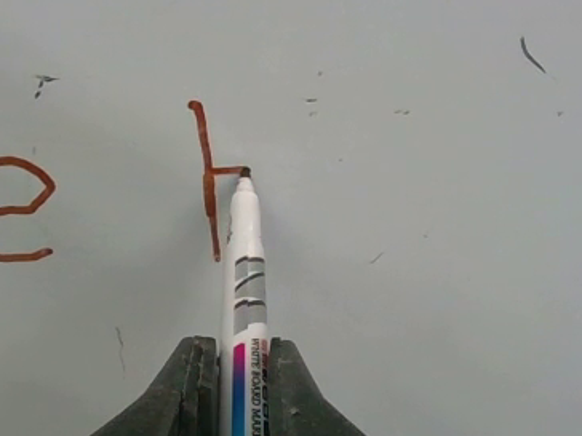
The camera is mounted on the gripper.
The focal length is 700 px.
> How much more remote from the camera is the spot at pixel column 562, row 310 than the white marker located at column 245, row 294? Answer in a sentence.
The depth offset of the spot at pixel column 562, row 310 relative to the white marker located at column 245, row 294 is 91 mm.
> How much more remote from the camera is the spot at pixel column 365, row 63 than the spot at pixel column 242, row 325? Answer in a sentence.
The depth offset of the spot at pixel column 365, row 63 relative to the spot at pixel column 242, row 325 is 47 mm.
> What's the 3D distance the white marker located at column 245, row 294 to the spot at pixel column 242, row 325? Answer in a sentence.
The segment joining the white marker located at column 245, row 294 and the spot at pixel column 242, row 325 has a length of 9 mm.
